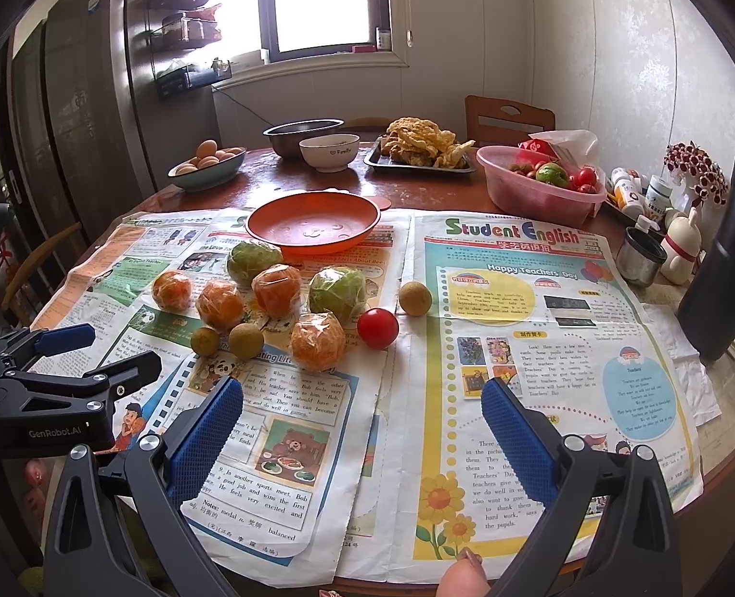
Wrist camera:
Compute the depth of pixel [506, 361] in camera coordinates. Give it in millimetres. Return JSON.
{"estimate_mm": 198}

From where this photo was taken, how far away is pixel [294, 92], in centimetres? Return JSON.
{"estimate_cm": 106.6}

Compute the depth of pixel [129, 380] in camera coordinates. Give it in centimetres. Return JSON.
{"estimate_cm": 10.8}

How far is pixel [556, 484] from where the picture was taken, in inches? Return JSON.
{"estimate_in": 2.1}

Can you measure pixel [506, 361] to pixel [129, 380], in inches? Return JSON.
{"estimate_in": 9.4}

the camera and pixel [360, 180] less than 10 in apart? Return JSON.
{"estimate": false}

